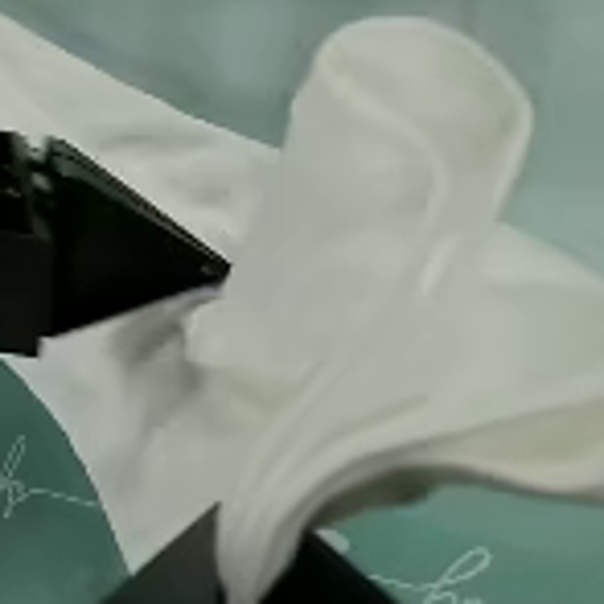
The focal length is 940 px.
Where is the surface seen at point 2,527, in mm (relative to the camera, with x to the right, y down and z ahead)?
(-164, 124, 500)

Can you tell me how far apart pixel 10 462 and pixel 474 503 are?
253 mm

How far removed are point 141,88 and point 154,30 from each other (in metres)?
0.029

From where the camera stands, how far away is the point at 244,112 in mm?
455

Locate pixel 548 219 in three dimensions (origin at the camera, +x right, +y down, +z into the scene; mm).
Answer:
(100, -33, 394)

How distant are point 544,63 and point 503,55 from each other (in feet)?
0.057

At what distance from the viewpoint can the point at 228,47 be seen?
46.0cm

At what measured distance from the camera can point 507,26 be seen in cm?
40.6

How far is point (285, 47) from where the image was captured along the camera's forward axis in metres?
0.447

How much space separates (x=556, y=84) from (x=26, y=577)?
14.06 inches

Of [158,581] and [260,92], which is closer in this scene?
[158,581]

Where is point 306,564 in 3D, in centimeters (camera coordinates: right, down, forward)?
(0.1, 4.4, 15.5)

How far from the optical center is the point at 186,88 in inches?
18.44

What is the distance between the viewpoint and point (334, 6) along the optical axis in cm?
43.8

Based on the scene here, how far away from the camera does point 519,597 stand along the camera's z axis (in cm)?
39.0

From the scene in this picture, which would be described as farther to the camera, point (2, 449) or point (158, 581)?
point (2, 449)

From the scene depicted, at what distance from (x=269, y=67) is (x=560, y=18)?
0.431ft

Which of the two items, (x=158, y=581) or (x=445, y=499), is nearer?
(x=158, y=581)

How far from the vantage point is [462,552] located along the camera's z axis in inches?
15.79

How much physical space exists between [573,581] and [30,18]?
391 mm

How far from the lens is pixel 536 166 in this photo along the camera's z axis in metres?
0.395
